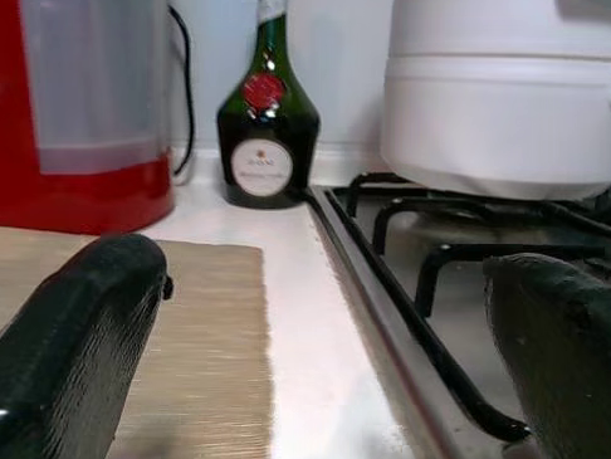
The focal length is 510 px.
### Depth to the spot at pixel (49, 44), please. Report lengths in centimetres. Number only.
31.9

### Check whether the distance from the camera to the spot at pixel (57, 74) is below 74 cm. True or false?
true

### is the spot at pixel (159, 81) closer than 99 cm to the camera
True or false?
true

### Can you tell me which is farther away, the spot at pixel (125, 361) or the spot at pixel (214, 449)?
spot at pixel (214, 449)

